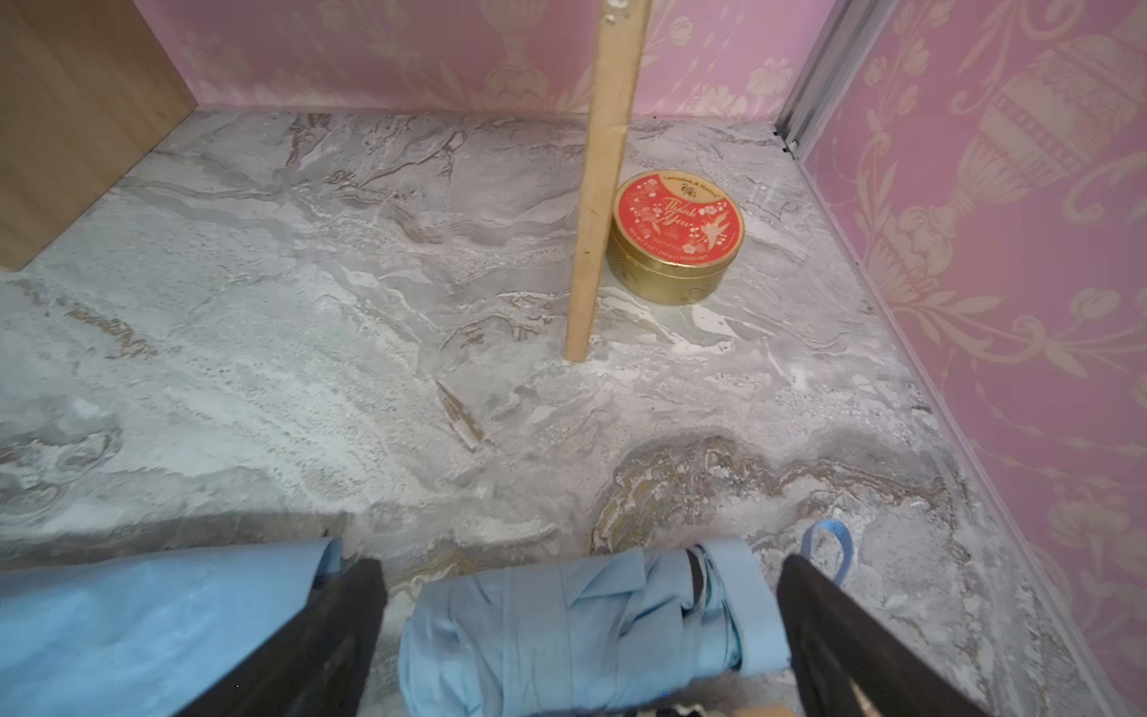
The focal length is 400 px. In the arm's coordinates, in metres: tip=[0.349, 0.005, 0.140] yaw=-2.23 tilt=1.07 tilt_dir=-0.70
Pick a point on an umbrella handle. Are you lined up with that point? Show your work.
Umbrella handle: at (834, 526)
Where the gripper would land if lowered straight down: (559, 610)
Gap right in the picture: about 0.152 m
Gap up in the picture: about 0.041 m
Picture right, in the arm's axes = (cos(yaw), sin(yaw)) = (cos(-2.23), sin(-2.23)) = (-0.612, -0.790)
Picture up, in the arm's axes = (-sin(yaw), cos(yaw)) = (0.790, -0.612)
Move = gap right * picture right + gap up * picture up = 0.152 * (-0.612, -0.790) + 0.041 * (0.790, -0.612) = (-0.061, -0.145) m
New position = tip + move = (0.349, 0.005) + (-0.061, -0.145) = (0.288, -0.140) m
Length of the move = sqrt((-0.061)^2 + (-0.145)^2) = 0.157 m
Lined up (within 0.02 m)? 0.157 >= 0.02, so no
